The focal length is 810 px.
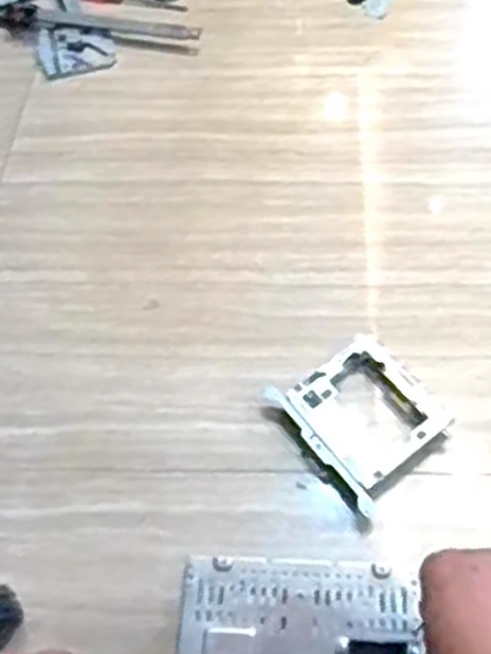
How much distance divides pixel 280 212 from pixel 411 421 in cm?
34.5

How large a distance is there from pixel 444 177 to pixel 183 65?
1.516ft

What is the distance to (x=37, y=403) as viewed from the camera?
0.957 metres

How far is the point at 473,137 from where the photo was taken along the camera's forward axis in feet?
3.768

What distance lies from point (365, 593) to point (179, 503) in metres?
0.301

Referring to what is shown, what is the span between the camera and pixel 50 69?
127.9 centimetres

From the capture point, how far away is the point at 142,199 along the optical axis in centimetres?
110.9

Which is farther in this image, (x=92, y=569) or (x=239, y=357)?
(x=239, y=357)

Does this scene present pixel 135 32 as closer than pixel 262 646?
No

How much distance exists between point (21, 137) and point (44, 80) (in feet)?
0.424

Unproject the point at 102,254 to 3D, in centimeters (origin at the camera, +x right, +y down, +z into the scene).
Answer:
(-18.8, -9.6, 106.6)

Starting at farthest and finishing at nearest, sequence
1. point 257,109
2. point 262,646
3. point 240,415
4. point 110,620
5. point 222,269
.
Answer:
1. point 257,109
2. point 222,269
3. point 240,415
4. point 110,620
5. point 262,646

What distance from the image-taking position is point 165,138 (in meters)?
1.178

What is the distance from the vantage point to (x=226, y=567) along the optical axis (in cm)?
64.0

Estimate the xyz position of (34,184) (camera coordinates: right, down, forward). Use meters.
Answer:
(-0.297, -0.201, 1.137)

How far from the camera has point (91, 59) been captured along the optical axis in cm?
129.1

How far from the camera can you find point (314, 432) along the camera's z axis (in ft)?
2.885

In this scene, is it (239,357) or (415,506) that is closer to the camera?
(415,506)

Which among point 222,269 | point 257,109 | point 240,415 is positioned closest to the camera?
point 240,415

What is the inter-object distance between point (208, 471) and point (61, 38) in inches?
31.67

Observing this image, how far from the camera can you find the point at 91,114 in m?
1.213

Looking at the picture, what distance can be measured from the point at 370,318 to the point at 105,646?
0.458 m

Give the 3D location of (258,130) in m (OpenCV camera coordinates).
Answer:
(0.019, -0.292, 1.180)
